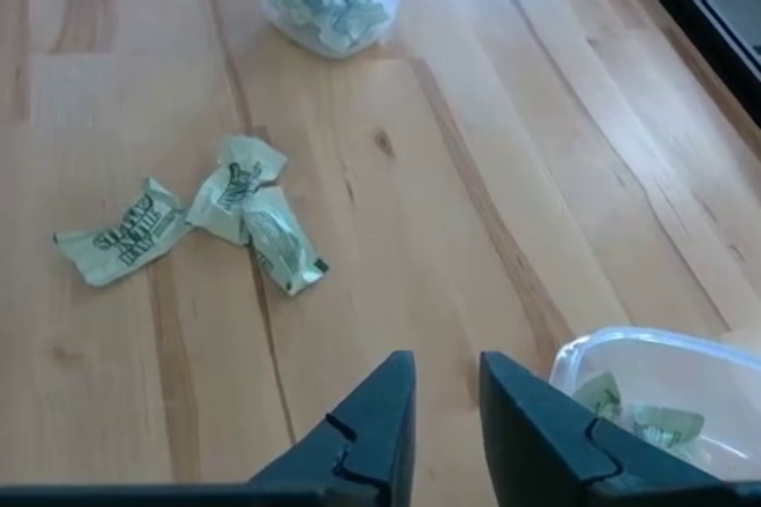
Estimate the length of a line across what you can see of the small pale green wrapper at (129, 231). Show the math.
Real size ≈ 5.0 cm
Edge pixels: (76, 264), (179, 202)
Size in the image = sqrt((179 - 76)^2 + (264 - 202)^2) = 120 px
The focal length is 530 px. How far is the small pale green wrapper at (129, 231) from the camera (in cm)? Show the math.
Distance from the camera = focal length * real size / size in the image = 530 * 5.0 / 120 = 22.1 cm
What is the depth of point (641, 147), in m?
0.336
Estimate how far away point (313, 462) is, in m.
0.062
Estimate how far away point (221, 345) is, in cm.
22.1
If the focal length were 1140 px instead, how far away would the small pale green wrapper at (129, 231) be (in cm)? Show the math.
Distance from the camera = focal length * real size / size in the image = 1140 * 5.0 / 120 = 47.5 cm
